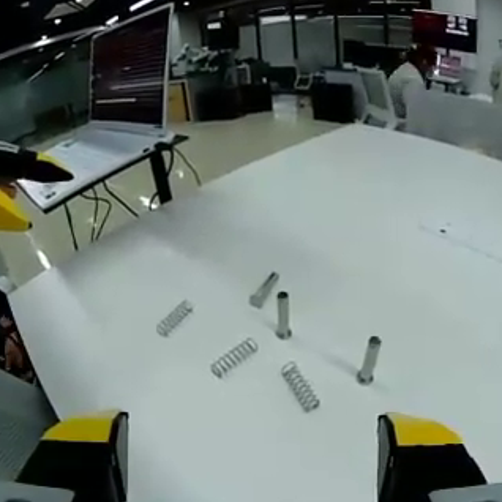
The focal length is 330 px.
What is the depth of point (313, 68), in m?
4.683
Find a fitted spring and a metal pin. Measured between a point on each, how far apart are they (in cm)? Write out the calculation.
Fitted spring: pixel (240, 352), depth ≈ 34.7 cm
Metal pin: pixel (374, 341), depth ≈ 27.0 cm
Difference across the image ≈ 11.9 cm
Depth difference = 34.7 - 27.0 = 7.7 cm
Distance = √(difference across the image² + depth difference²) = √(11.9² + 7.7²) = 14.2 cm
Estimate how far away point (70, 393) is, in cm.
31.7
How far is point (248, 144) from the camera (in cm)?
359.5
